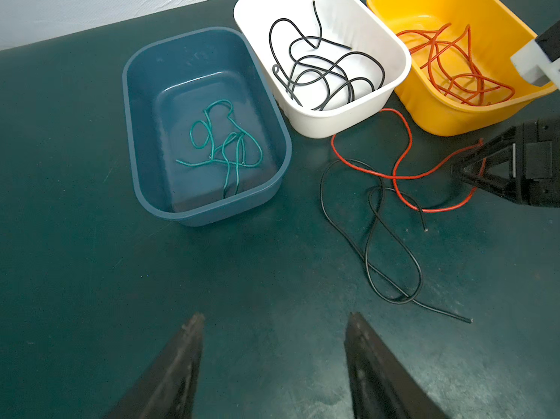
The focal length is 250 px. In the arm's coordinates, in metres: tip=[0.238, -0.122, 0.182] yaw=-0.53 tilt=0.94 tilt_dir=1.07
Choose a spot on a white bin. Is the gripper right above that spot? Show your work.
White bin: pixel (345, 120)
Going straight down, the gripper lands at: (276, 325)
Gap right in the image ≈ 0.089 m
Gap up in the image ≈ 0.206 m
Image right, in the arm's axes = (cos(yaw), sin(yaw)) = (cos(-0.53), sin(-0.53)) = (0.863, -0.506)
Image up, in the arm's axes = (-sin(yaw), cos(yaw)) = (0.506, 0.863)
Move = gap right × image right + gap up × image up = 0.089 × (0.863, -0.506) + 0.206 × (0.506, 0.863) = (0.181, 0.133) m
Target = tip + move = (0.238, -0.122) + (0.181, 0.133) = (0.419, 0.011) m
Distance to move = √(0.181² + 0.133²) = 0.225 m
Lined up (within 0.02 m)? 0.225 ≥ 0.02, so no
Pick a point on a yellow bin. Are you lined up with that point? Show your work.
Yellow bin: pixel (462, 118)
Going straight down, the gripper lands at: (276, 325)
Gap right in the image ≈ 0.216 m
Gap up in the image ≈ 0.193 m
Image right, in the arm's axes = (cos(yaw), sin(yaw)) = (cos(-0.53), sin(-0.53)) = (0.863, -0.506)
Image up, in the arm's axes = (-sin(yaw), cos(yaw)) = (0.506, 0.863)
Move = gap right × image right + gap up × image up = 0.216 × (0.863, -0.506) + 0.193 × (0.506, 0.863) = (0.284, 0.057) m
Target = tip + move = (0.238, -0.122) + (0.284, 0.057) = (0.522, -0.065) m
Distance to move = √(0.284² + 0.057²) = 0.290 m
Lined up (within 0.02 m)? 0.290 ≥ 0.02, so no
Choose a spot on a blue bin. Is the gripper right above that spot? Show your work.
Blue bin: pixel (129, 125)
Going straight down, the gripper lands at: (276, 325)
Gap right in the image ≈ -0.158 m
Gap up in the image ≈ 0.186 m
Image right, in the arm's axes = (cos(yaw), sin(yaw)) = (cos(-0.53), sin(-0.53)) = (0.863, -0.506)
Image up, in the arm's axes = (-sin(yaw), cos(yaw)) = (0.506, 0.863)
Move = gap right × image right + gap up × image up = -0.158 × (0.863, -0.506) + 0.186 × (0.506, 0.863) = (-0.042, 0.240) m
Target = tip + move = (0.238, -0.122) + (-0.042, 0.240) = (0.196, 0.118) m
Distance to move = √((-0.042)² + 0.240²) = 0.244 m
Lined up (within 0.02 m)? 0.244 ≥ 0.02, so no
